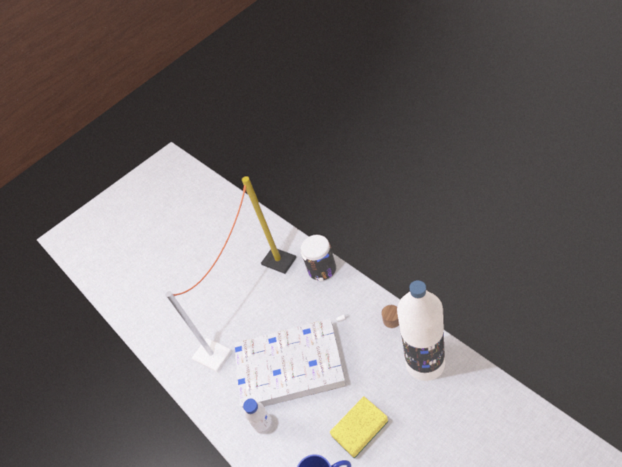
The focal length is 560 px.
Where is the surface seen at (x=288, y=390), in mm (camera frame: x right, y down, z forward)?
(-50, 355, 1272)

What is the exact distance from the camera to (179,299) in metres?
1.54

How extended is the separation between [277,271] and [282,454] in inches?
19.29

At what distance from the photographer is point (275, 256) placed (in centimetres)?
152.3

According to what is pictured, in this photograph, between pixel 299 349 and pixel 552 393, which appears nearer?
pixel 299 349

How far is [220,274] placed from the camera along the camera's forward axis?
1570 mm

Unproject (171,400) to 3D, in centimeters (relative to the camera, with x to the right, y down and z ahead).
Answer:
(-51.5, 61.5, 207.2)

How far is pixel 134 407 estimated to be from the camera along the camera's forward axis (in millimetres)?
2084

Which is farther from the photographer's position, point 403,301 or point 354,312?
point 354,312

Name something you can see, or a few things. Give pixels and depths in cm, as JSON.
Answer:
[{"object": "bottle", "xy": [257, 416], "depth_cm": 119.3}, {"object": "book", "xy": [289, 364], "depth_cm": 131.3}, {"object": "jar", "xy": [318, 258], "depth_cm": 140.9}, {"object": "sponge", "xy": [358, 426], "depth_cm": 119.3}]

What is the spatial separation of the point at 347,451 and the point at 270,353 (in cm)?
29.2

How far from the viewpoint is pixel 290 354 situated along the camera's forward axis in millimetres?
1329

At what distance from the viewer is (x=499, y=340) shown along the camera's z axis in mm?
1963

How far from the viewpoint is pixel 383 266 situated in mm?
2260

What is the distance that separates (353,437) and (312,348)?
0.756 feet

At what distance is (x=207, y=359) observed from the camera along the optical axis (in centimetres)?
138.7

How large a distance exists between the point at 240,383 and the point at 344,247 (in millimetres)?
1133

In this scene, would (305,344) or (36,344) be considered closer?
(305,344)
